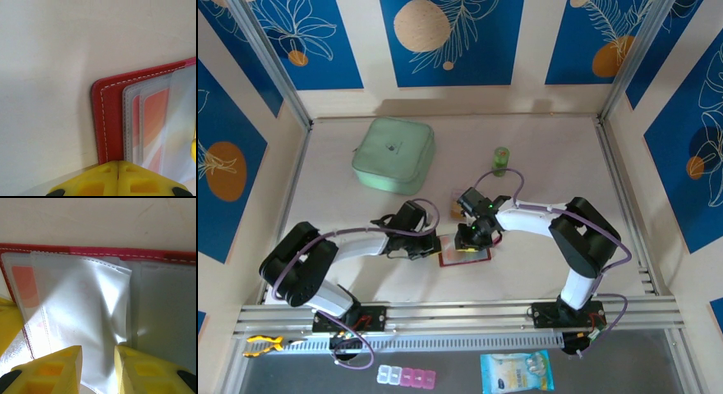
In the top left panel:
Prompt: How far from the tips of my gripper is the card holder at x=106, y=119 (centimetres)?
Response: Approx. 3.2 centimetres

